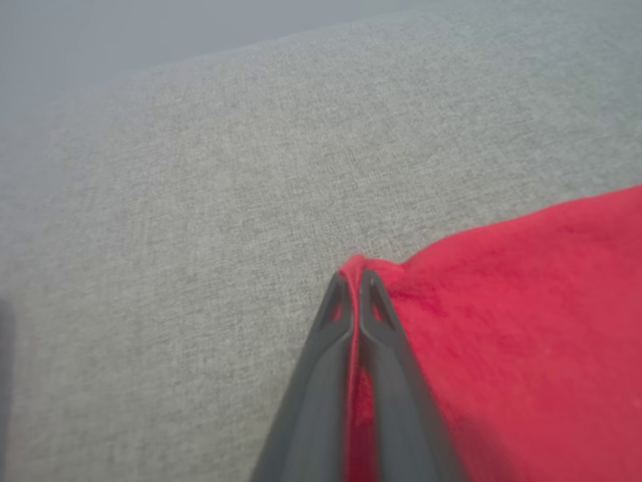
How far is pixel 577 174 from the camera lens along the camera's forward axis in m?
0.103

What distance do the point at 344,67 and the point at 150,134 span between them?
10.2cm

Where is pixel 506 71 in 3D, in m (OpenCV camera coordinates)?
(0.086, -0.080, 0.145)

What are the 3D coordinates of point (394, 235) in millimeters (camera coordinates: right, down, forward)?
(24, -2, 105)

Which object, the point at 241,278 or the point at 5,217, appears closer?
the point at 241,278

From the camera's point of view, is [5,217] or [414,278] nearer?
[414,278]

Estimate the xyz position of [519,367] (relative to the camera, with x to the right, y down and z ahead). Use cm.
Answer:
(5.2, 3.3, 7.8)

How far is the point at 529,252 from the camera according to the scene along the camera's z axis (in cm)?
9.5

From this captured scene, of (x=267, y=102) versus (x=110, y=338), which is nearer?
(x=110, y=338)

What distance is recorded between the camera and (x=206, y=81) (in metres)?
0.193

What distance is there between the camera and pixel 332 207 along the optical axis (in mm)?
116

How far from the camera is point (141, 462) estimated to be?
0.271ft

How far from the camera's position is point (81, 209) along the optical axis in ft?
0.469

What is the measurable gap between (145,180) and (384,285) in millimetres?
111

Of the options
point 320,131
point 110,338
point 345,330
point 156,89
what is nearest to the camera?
point 345,330

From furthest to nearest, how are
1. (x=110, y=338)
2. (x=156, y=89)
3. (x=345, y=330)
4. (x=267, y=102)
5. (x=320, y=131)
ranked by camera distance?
(x=156, y=89)
(x=267, y=102)
(x=320, y=131)
(x=110, y=338)
(x=345, y=330)

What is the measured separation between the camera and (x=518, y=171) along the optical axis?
4.28 inches

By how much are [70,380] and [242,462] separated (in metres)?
0.059

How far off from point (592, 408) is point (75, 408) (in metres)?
0.137

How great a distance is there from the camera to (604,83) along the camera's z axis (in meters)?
0.128

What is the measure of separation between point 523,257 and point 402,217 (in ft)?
0.132

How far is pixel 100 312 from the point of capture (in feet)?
0.363

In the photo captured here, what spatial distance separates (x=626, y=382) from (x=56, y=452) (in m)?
0.150
